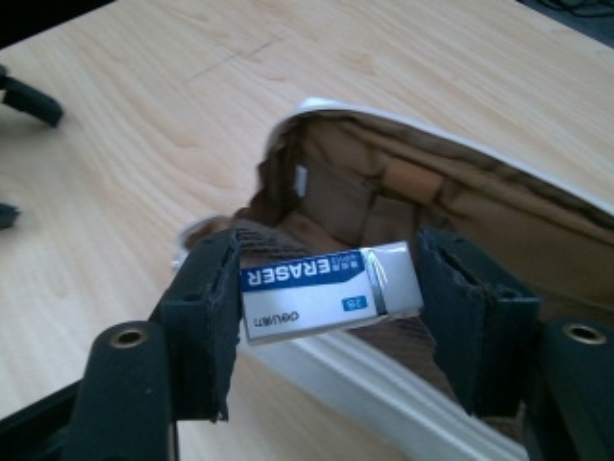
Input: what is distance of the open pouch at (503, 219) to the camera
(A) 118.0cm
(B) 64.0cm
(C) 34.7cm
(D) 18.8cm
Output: (D) 18.8cm
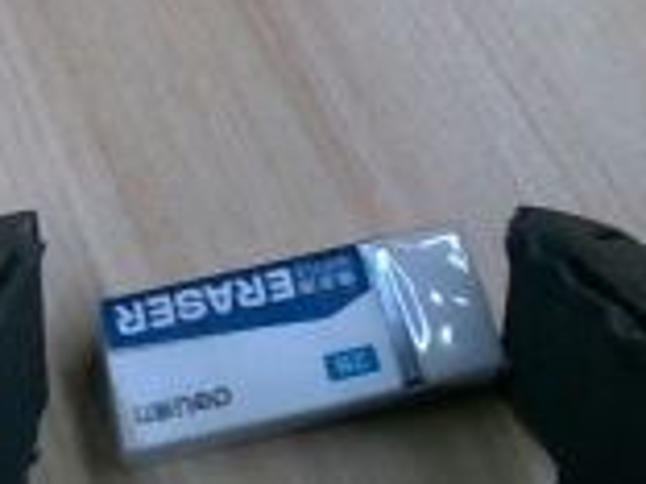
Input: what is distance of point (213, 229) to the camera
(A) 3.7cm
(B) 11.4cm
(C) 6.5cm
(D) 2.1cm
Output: (B) 11.4cm
